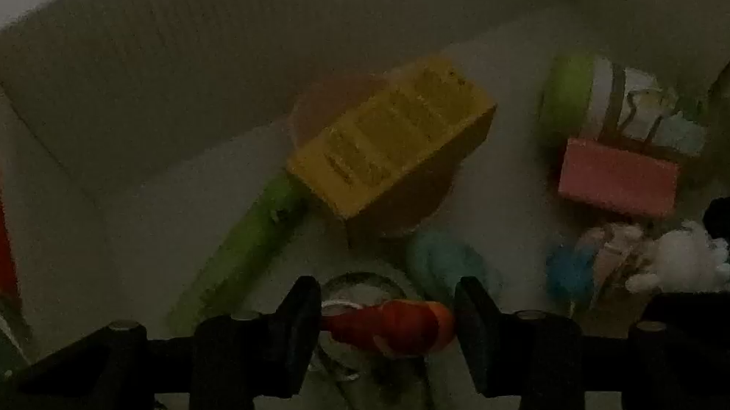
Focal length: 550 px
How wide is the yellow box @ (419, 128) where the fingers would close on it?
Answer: Approx. 3.2 cm.
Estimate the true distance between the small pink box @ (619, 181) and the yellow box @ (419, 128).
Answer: Approx. 8.4 cm.
